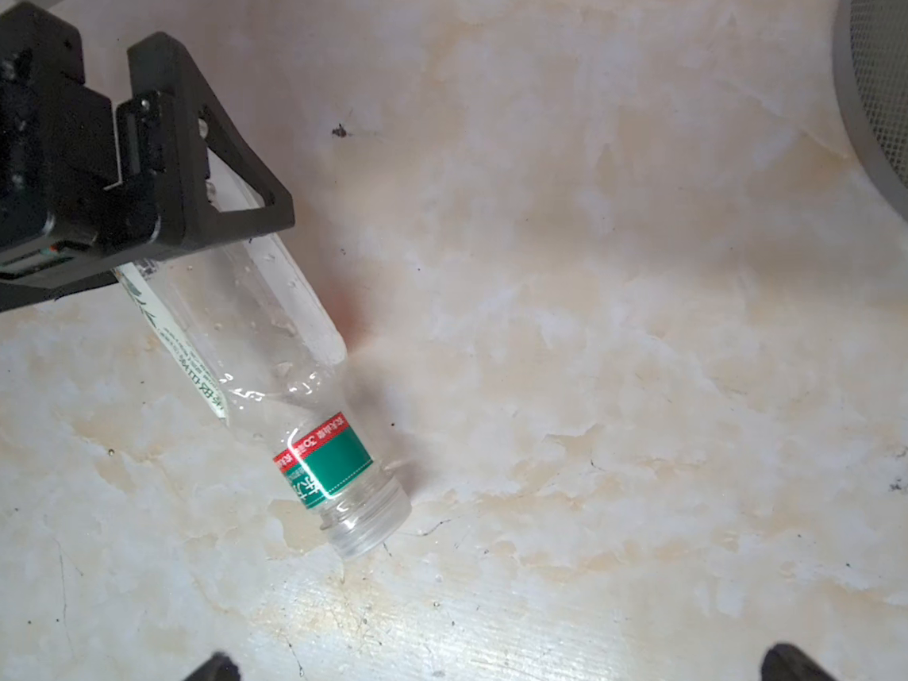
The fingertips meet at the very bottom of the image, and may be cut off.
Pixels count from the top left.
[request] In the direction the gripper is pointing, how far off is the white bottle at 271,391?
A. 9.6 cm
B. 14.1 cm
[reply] B.
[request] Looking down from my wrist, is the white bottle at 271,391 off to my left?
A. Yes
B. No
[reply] A.
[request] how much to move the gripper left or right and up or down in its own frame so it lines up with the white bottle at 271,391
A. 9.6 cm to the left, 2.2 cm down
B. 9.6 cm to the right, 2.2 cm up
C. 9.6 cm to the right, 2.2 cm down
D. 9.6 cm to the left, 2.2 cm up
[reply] A.
